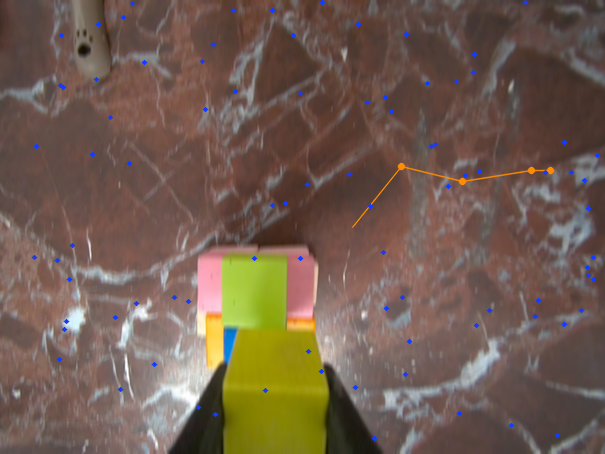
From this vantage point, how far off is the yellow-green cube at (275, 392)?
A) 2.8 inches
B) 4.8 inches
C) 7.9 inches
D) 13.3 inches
A
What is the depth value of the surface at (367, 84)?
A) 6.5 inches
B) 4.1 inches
A
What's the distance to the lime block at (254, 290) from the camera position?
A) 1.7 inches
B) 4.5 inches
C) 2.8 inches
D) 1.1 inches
B
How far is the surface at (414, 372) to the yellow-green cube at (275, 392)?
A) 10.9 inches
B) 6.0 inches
B
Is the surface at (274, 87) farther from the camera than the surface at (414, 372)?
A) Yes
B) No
B
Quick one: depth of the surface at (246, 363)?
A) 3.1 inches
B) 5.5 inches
A
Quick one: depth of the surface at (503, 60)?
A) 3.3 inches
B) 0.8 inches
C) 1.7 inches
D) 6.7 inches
D
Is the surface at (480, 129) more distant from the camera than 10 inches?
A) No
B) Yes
A
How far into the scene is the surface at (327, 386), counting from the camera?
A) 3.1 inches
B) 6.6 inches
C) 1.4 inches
A
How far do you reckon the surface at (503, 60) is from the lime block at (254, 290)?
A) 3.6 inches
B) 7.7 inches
B
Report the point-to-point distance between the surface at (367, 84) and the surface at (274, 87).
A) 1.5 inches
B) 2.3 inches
B
